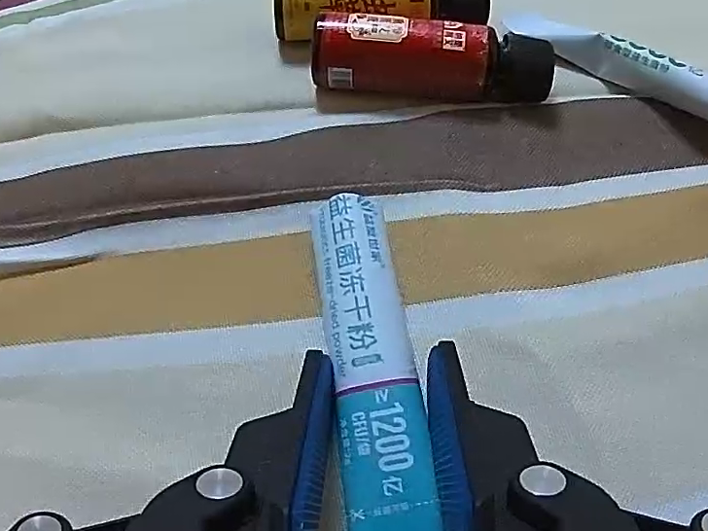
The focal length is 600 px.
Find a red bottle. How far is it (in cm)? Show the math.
Position in the image: (419, 54)
Opposite edges: (311, 50), (554, 69)
Apparent size = √((554 − 311)² + (69 − 50)²) = 244 px
Actual size ≈ 7.1 cm
Distance from the camera = focal length × actual size ÷ apparent size = 600 × 7.1 ÷ 244 = 17.5 cm
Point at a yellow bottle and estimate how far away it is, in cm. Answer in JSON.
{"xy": [360, 2], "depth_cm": 18.2}
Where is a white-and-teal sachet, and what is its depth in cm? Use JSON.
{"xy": [371, 344], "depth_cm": 11.9}
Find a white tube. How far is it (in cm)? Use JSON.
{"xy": [654, 76], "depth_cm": 17.3}
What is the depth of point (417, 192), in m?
0.16
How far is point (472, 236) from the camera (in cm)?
15.0
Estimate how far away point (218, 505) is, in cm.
7.3
